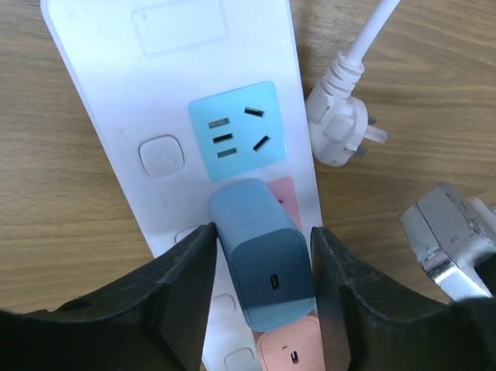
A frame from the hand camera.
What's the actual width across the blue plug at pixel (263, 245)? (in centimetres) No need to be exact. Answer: To grasp the blue plug at pixel (263, 245), the gripper must open about 3 cm.
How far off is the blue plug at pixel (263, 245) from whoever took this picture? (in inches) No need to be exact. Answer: The camera is separated from the blue plug at pixel (263, 245) by 5 in.
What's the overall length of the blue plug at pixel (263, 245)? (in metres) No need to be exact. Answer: Along its longest axis, the blue plug at pixel (263, 245) measures 0.06 m.
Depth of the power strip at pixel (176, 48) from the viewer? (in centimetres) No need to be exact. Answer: The camera is separated from the power strip at pixel (176, 48) by 12 cm.
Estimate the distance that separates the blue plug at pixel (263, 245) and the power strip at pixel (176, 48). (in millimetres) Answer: The actual distance between the blue plug at pixel (263, 245) and the power strip at pixel (176, 48) is close to 70 mm.
